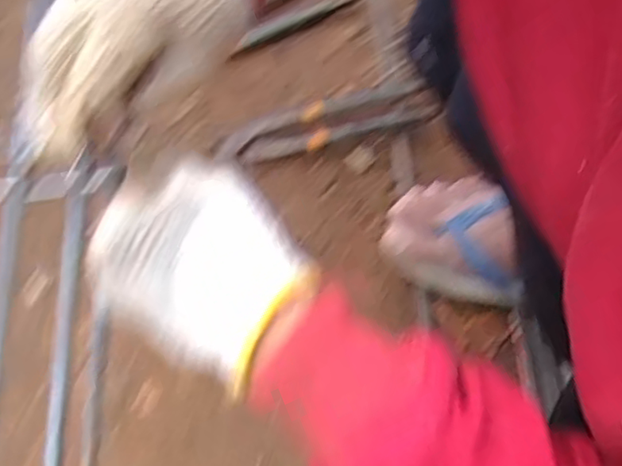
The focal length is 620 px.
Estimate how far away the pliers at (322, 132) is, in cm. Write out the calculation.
Opposite edges: (217, 158), (431, 99)
Real size parallel to the image plane ≈ 22.0 cm
Size in the image = √((431 - 217)² + (158 - 99)²) = 222 px
Distance = focal length · real size / size in the image = 620 · 22.0 / 222 = 61.4 cm
